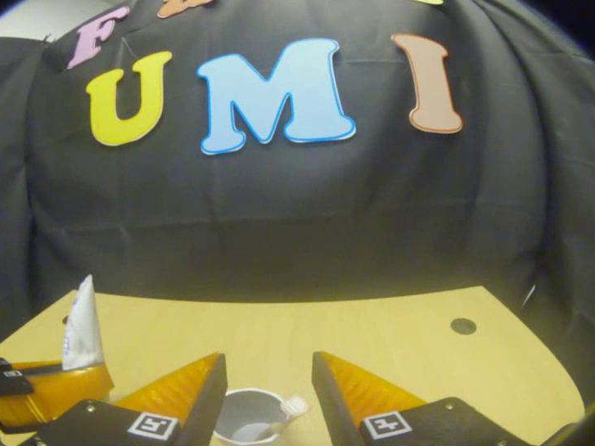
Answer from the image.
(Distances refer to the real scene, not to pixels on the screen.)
How long would a straight line from point x=199, y=403 to point x=362, y=389 be?
7.2 cm
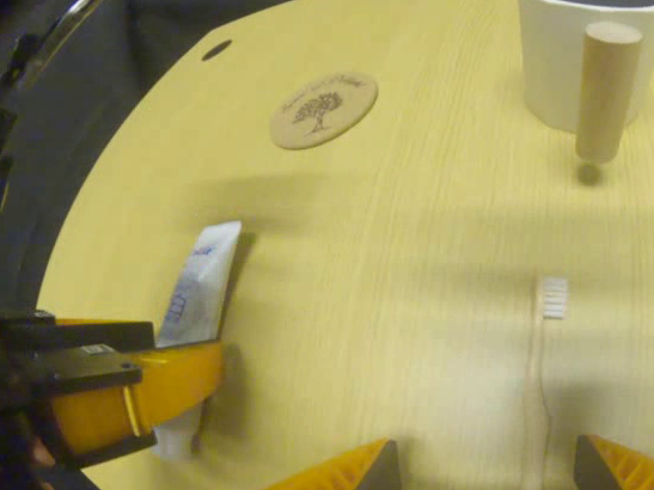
How long would a straight line from point x=511, y=298 to point x=304, y=181 be?
16.0 cm
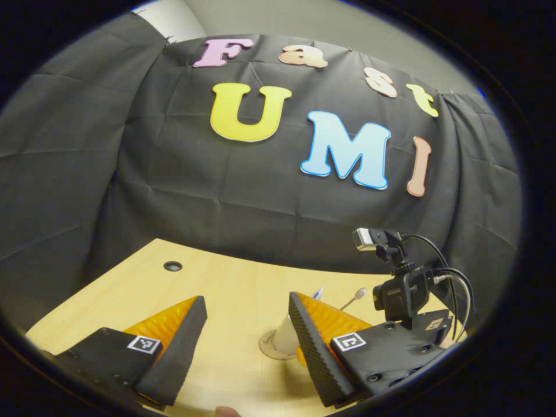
How long would a straight line from point x=148, y=136 to point x=171, y=105 be?
21.7 cm
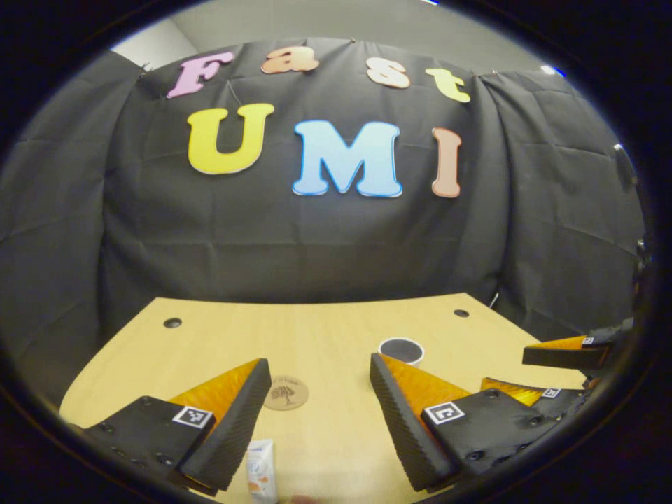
How long would a straight line from point x=243, y=302 to point x=398, y=179 be?
84.8 cm
